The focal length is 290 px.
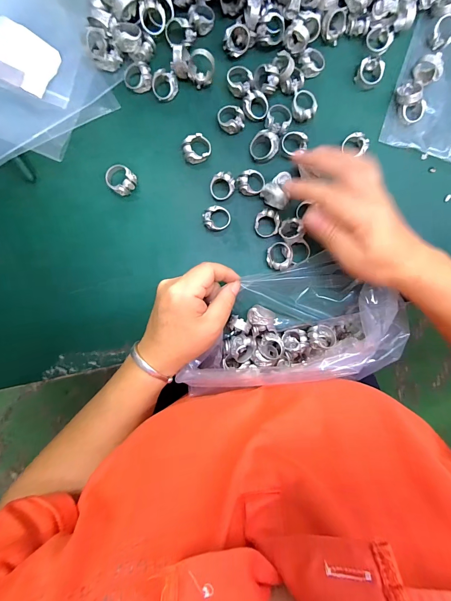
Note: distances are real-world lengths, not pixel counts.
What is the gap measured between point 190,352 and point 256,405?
0.074 m

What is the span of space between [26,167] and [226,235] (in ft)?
0.713

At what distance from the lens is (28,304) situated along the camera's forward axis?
345 millimetres

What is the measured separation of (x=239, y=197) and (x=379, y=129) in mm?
177

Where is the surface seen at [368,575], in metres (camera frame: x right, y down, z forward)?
(0.057, 0.109, 0.120)

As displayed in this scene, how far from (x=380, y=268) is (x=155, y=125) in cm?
27.3

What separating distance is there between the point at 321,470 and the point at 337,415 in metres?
0.049

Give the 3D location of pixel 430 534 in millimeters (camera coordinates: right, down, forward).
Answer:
(101, 114, 145)

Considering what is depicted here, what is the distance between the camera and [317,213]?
0.250m

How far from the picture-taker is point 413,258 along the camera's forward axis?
24.3 cm

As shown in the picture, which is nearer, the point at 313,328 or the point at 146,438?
the point at 146,438

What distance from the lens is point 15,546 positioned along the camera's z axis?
191 mm

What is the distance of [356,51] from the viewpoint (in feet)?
1.003

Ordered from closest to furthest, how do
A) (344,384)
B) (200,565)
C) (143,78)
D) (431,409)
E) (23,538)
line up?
1. (200,565)
2. (23,538)
3. (344,384)
4. (143,78)
5. (431,409)

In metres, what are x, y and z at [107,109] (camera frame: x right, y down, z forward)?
(-0.123, -0.203, 0.303)

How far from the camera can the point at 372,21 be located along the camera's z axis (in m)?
0.292

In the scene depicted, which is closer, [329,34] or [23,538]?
[23,538]

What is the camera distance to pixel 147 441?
9.20 inches

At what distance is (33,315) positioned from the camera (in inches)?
13.81

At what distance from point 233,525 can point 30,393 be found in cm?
121.9

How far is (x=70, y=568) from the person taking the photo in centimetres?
15.7

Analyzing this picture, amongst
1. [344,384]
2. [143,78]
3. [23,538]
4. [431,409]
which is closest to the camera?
[23,538]

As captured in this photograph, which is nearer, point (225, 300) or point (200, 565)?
point (200, 565)
